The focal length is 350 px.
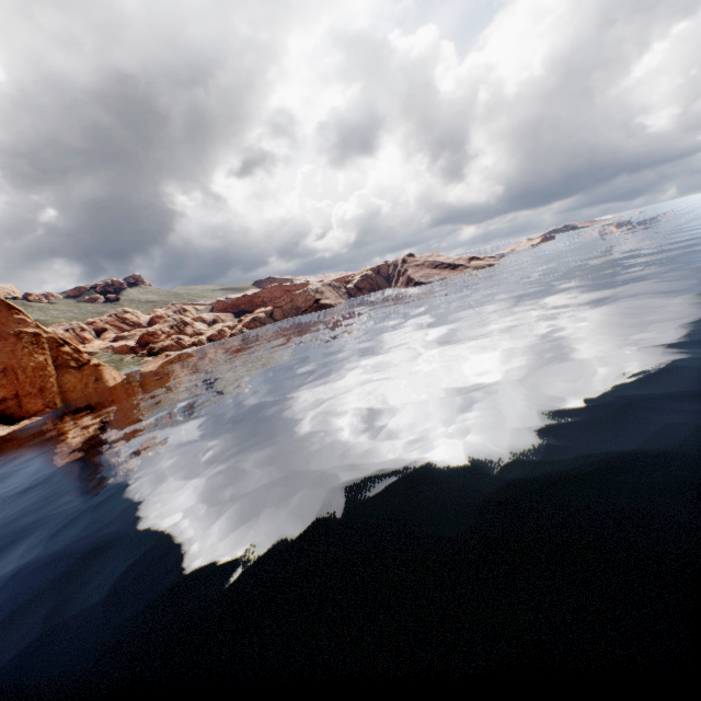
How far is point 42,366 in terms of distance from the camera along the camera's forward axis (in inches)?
2099

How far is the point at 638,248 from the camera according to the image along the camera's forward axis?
64.3 meters

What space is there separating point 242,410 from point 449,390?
16.8 metres

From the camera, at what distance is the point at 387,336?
43469 mm

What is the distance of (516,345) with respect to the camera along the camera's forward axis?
27.2m

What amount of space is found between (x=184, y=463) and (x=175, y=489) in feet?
10.0

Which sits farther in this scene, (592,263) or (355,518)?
(592,263)

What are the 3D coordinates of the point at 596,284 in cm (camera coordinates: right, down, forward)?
(2971, -801, 4234)

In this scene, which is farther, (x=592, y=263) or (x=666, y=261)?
(x=592, y=263)

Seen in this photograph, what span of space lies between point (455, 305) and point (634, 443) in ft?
141

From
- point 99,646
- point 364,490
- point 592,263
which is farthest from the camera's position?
point 592,263

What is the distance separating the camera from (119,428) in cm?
3294

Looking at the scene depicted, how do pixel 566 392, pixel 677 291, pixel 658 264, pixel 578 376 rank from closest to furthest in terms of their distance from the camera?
pixel 566 392
pixel 578 376
pixel 677 291
pixel 658 264

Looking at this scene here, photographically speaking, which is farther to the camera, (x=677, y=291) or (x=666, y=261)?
(x=666, y=261)

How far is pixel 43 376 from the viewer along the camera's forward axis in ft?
174

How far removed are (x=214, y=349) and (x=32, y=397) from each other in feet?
105

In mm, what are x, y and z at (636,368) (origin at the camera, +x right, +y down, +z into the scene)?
(15080, 951, 18453)

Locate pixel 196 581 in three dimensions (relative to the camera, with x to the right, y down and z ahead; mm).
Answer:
(-5114, 7662, 11648)

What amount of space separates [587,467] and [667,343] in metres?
14.0

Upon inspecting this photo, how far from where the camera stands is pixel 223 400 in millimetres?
33469

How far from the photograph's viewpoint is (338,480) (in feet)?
50.3

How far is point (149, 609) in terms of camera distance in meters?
10.9

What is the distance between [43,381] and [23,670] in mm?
56963
